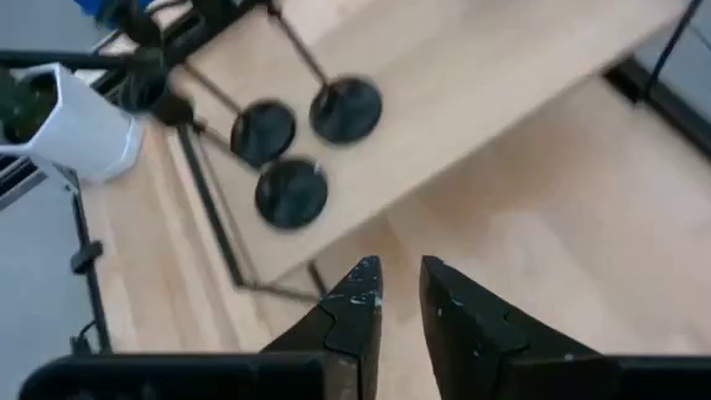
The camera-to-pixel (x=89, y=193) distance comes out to 67.2 cm.
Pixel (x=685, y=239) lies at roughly 37.5 cm from the camera.
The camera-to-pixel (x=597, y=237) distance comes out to 40.1 cm.
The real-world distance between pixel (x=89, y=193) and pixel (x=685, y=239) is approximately 81.6 cm.
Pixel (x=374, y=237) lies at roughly 48.1 cm from the camera.
